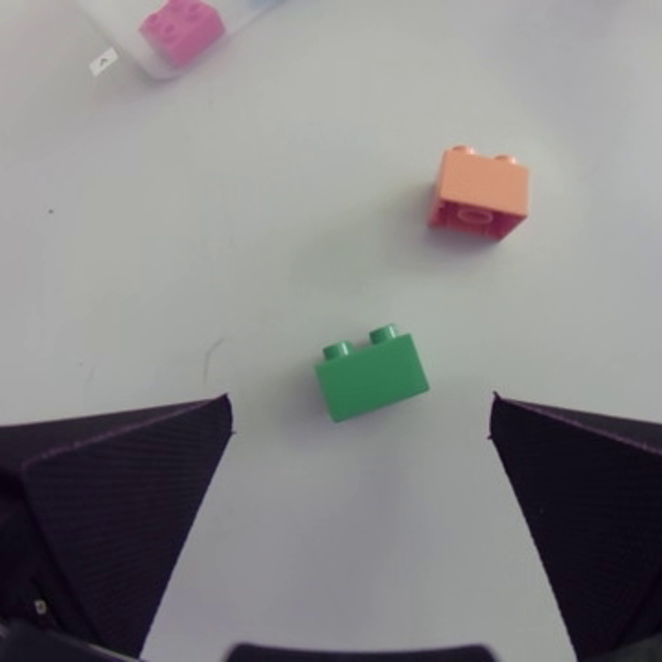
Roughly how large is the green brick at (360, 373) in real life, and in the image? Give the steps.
True size ≈ 3.2 cm
Edge pixels: (319, 388), (419, 354)
Apparent size = √((419 − 319)² + (388 − 354)²) = 106 px
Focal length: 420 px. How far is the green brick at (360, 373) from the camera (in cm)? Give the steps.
Distance = focal length × true size / apparent size = 420 × 3.2 / 106 = 12.7 cm
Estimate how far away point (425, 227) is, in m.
0.16
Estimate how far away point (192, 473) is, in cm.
8.4
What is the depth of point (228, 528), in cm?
14.9
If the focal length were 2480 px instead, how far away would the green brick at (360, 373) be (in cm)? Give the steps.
Distance = focal length × true size / apparent size = 2480 × 3.2 / 106 = 74.9 cm
